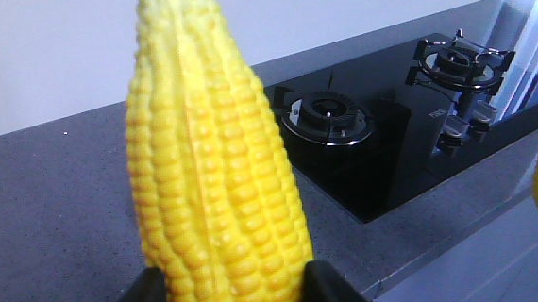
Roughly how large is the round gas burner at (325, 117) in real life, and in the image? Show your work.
Real span ≈ 15.6 cm
Endpoints: (284, 116), (370, 120)
Apparent span = √((370 − 284)² + (120 − 116)²) = 86 px
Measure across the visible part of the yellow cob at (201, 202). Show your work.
Real span ≈ 4.0 cm
Endpoints: (137, 212), (295, 188)
Apparent span = √((295 − 137)² + (212 − 188)²) = 160 px
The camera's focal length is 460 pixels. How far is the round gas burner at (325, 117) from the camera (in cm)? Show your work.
Distance from the camera = focal length × real span ÷ apparent span = 460 × 15.6 ÷ 86 = 83.4 cm
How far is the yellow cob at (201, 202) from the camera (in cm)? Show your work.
Distance from the camera = focal length × real span ÷ apparent span = 460 × 4.0 ÷ 160 = 11.5 cm
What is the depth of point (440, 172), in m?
0.776
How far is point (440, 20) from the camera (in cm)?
126.8
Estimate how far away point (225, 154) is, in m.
0.107
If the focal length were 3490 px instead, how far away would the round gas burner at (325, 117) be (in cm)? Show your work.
Distance from the camera = focal length × real span ÷ apparent span = 3490 × 15.6 ÷ 86 = 633.1 cm
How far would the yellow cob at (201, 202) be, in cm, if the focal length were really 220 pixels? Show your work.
Distance from the camera = focal length × real span ÷ apparent span = 220 × 4.0 ÷ 160 = 5.5 cm
